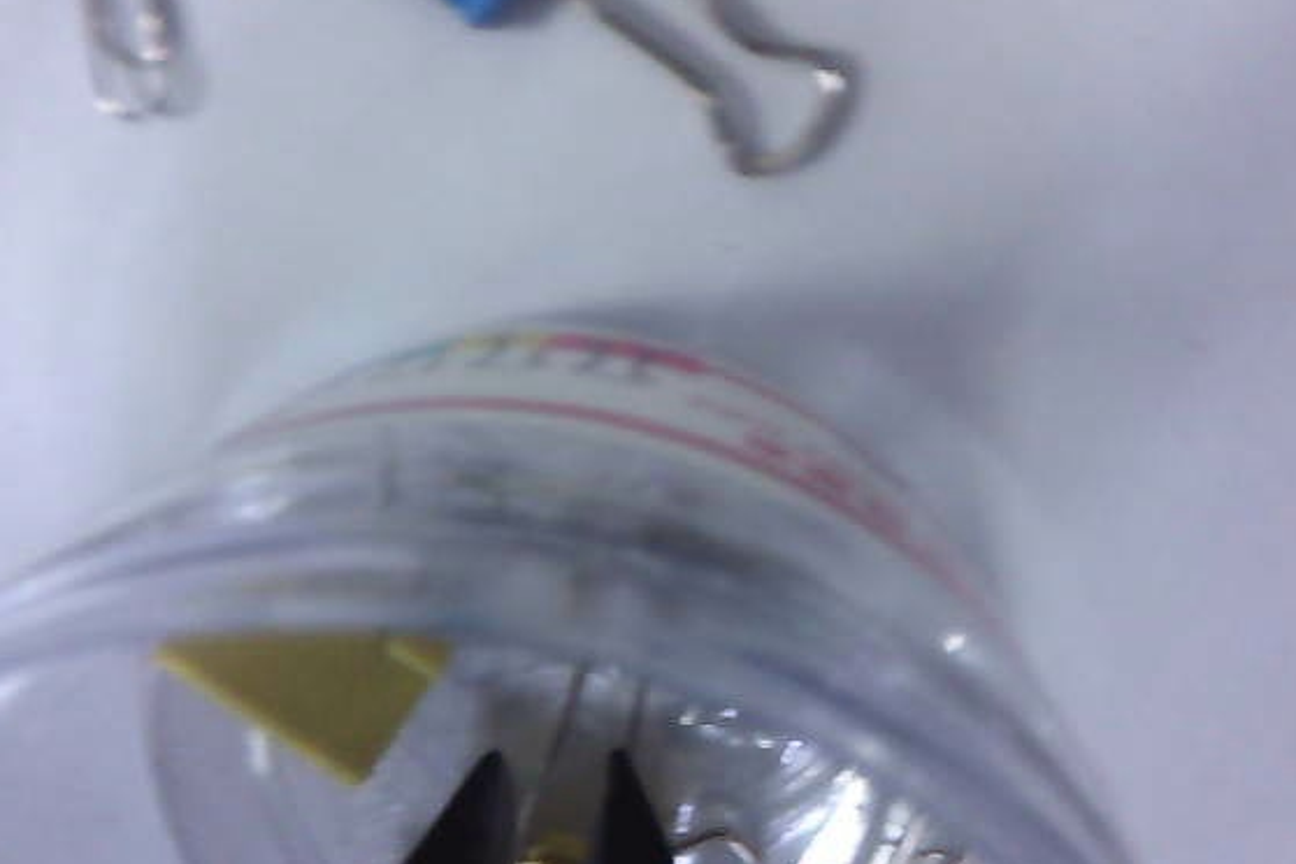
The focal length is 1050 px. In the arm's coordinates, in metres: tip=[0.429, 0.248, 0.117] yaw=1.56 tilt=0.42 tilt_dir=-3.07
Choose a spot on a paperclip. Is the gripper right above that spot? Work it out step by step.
Paperclip: pixel (131, 31)
Spot straight below the gripper: (594, 659)
Error right in the picture ≈ -0.048 m
Error up in the picture ≈ 0.067 m
Picture right, in the arm's axes = (cos(yaw), sin(yaw)) = (cos(1.56), sin(1.56)) = (0.011, 1.000)
Picture up, in the arm's axes = (-sin(yaw), cos(yaw)) = (-1.000, 0.011)
Move = error right × picture right + error up × picture up = -0.048 × (0.011, 1.000) + 0.067 × (-1.000, 0.011) = (-0.068, -0.047) m
Goal = tip + move = (0.429, 0.248) + (-0.068, -0.047) = (0.361, 0.201) m
Distance to move = √((-0.068)² + (-0.047)²) = 0.083 m
Lined up (within 0.02 m)? 0.083 ≥ 0.02, so no
